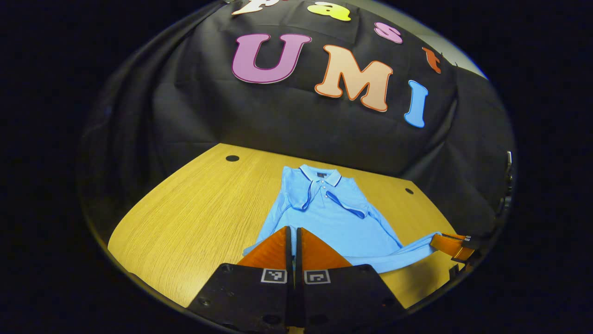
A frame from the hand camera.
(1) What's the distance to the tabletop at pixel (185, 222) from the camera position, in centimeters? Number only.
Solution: 23.1
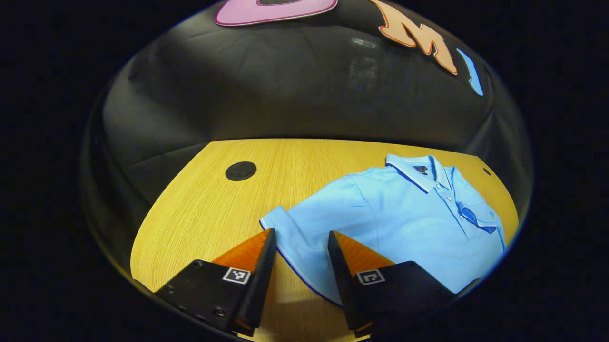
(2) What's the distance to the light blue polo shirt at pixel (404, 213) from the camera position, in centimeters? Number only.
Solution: 17.3
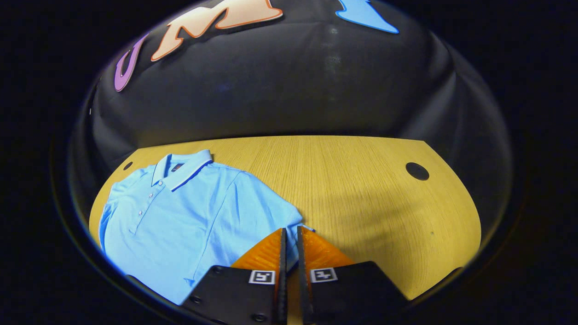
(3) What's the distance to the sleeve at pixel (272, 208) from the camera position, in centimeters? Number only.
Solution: 16.3
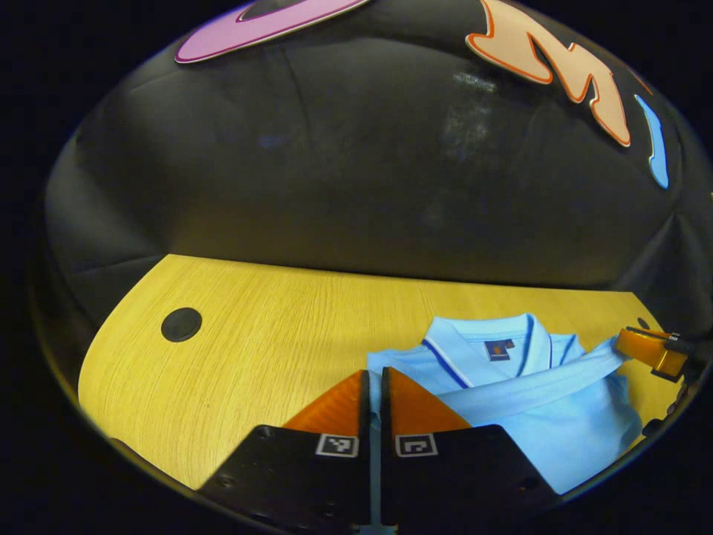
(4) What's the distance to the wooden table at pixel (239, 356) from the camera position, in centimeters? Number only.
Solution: 17.4
